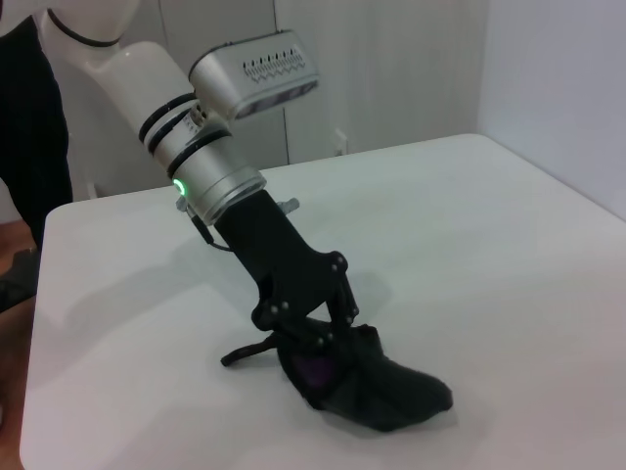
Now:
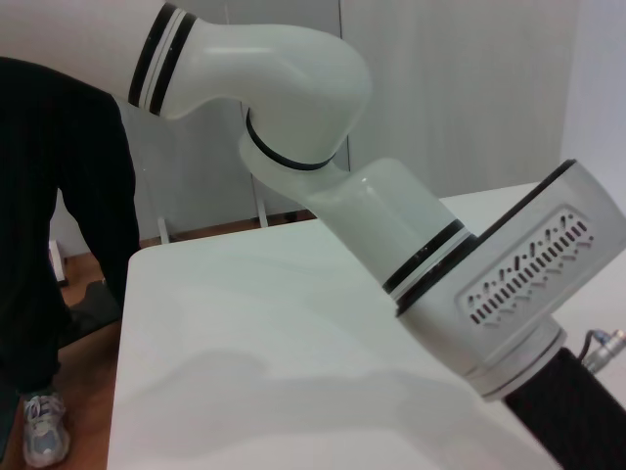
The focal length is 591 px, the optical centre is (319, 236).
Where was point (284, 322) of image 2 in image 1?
[204, 272]
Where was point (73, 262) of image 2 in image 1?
[1, 231]
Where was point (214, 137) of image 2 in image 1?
hidden
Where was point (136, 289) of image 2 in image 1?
[51, 245]
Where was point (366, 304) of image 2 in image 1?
hidden
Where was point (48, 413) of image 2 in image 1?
out of view
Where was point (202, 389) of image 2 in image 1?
[120, 338]
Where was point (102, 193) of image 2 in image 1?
[23, 156]
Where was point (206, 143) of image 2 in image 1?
hidden
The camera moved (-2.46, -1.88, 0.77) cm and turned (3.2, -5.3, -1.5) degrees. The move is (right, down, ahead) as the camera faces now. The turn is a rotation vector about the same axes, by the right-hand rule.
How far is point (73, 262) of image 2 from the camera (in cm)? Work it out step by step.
In image 1: (1, 231)
Lens distortion: small
Without the rotation = (1, 231) rotated by (-3.2, 5.3, 1.5) degrees = (68, 256)
Parallax in y = 256 − 262 = -6 px, too small to triangulate
Depth ≈ 213.5 cm
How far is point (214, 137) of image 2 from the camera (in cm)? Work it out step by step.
In image 1: hidden, so can't triangulate
Depth ≈ 199.9 cm
